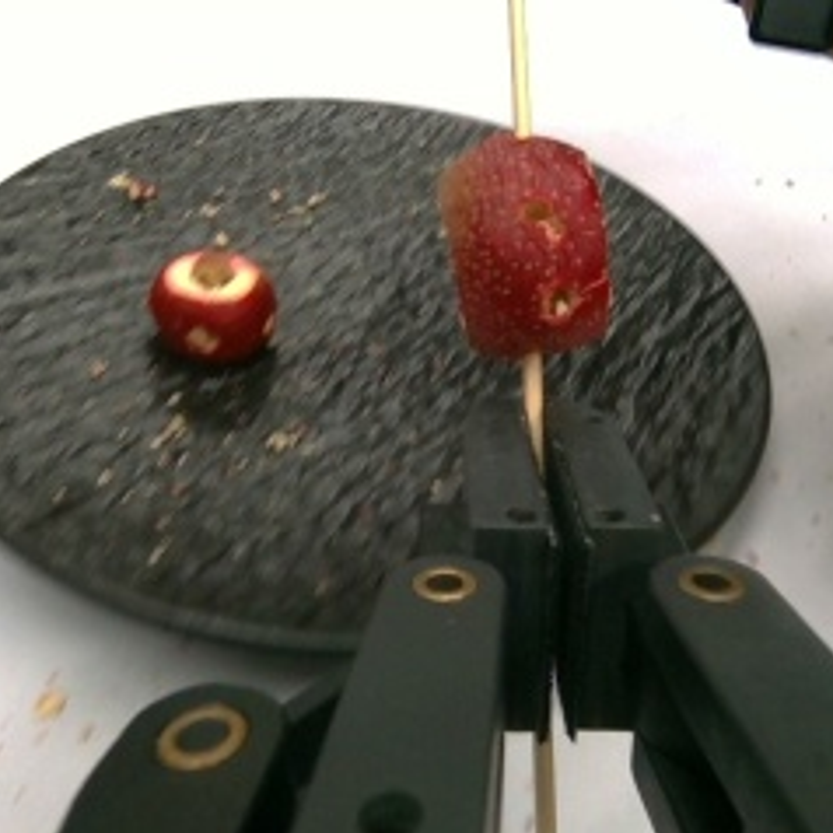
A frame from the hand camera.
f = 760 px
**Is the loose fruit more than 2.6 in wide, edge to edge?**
no

